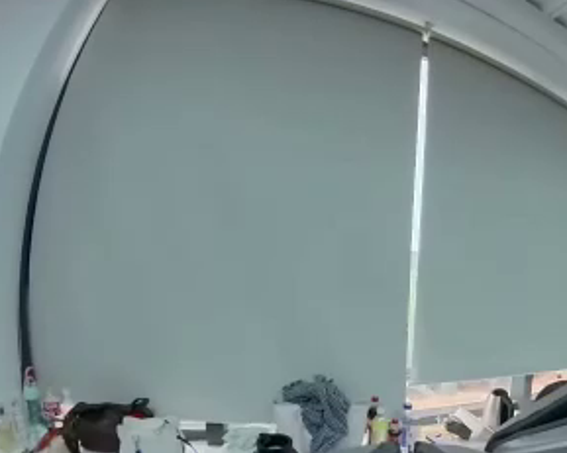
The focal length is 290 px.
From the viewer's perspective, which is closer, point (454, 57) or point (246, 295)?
point (246, 295)

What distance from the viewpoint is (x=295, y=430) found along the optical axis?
95.1 centimetres

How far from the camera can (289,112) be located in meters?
1.361

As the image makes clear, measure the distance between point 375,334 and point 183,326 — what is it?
30.51 inches

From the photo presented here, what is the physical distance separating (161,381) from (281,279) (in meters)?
0.630

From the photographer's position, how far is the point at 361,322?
1156 mm

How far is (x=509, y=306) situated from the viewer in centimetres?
117.4

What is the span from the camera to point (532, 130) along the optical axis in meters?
1.417

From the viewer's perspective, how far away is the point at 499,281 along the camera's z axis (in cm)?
120.3

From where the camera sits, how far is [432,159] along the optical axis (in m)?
1.337

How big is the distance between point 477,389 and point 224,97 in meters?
1.846

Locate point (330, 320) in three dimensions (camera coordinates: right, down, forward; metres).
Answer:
(0.176, 0.377, 1.161)

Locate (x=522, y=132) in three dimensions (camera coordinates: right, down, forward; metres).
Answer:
(1.356, -0.662, 1.406)

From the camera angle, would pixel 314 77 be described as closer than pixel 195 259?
No

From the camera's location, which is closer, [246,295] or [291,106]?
[246,295]

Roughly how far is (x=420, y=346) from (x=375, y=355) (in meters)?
0.226

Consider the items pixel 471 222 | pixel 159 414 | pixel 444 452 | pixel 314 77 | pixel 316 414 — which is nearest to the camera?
pixel 444 452

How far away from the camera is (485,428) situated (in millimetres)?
882

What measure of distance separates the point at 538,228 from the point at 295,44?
1636 mm

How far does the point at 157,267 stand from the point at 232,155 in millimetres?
529

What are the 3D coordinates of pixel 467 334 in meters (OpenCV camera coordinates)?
(0.850, 0.502, 1.147)

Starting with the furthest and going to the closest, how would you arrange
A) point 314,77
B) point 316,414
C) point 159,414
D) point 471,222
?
point 314,77, point 471,222, point 159,414, point 316,414

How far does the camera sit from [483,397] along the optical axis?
42.89 inches
